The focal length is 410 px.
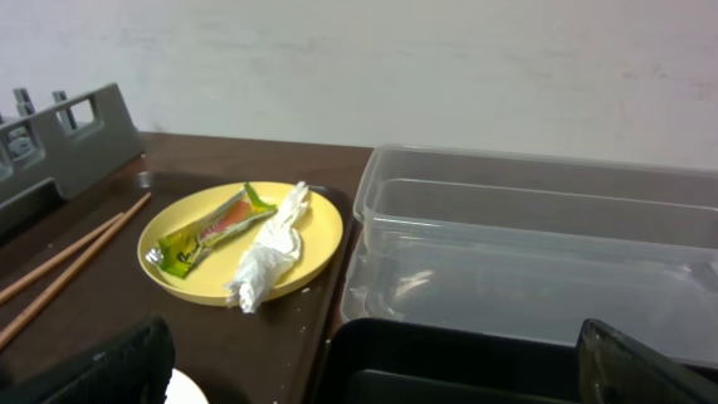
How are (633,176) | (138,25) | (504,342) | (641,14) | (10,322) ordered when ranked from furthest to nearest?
(138,25), (641,14), (633,176), (10,322), (504,342)

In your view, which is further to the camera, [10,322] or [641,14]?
[641,14]

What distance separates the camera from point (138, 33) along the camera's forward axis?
57.6 centimetres

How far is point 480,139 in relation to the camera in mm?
582

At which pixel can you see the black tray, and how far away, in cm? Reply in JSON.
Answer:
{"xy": [498, 370], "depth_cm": 25.6}

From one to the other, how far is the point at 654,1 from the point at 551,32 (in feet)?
0.378

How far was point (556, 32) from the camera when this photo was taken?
50.1cm

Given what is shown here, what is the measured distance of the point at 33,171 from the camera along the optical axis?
0.426 metres

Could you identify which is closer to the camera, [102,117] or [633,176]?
[633,176]

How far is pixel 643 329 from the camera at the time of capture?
1.000 ft

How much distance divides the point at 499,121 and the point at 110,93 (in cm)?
51.8

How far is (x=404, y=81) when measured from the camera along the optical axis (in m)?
0.558

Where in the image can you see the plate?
(247, 238)

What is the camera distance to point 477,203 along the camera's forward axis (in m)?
0.374

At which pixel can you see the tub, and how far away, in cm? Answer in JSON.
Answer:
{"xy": [548, 244], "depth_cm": 33.5}

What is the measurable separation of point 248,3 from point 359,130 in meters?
0.222

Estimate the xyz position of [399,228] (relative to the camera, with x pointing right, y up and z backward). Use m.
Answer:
(0.026, -0.017, -0.265)

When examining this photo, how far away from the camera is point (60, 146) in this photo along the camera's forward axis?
459 millimetres

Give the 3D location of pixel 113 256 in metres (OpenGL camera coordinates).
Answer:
(-0.226, -0.050, -0.380)

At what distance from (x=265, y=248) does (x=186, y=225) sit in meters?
0.094
